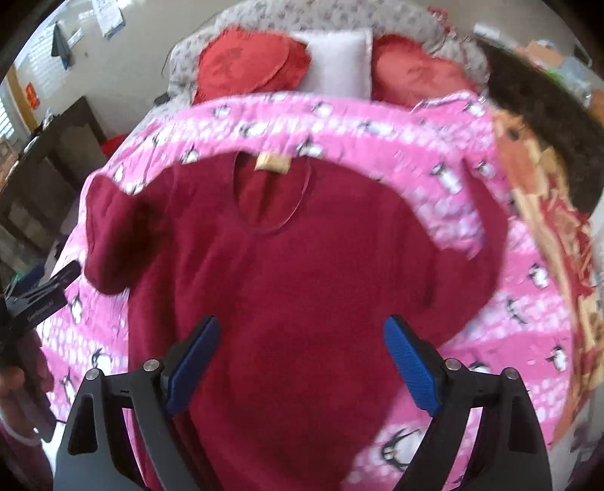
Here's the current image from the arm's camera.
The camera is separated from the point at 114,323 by two hundred twenty-nine millimetres.
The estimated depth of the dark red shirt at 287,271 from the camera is two hundred thirty-four millimetres.
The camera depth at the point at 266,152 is two hundred fifty-six millimetres.
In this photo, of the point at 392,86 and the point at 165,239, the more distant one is the point at 392,86.
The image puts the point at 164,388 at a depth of fifty-nine millimetres.
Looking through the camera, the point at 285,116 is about three hundred thirty-three millimetres away.
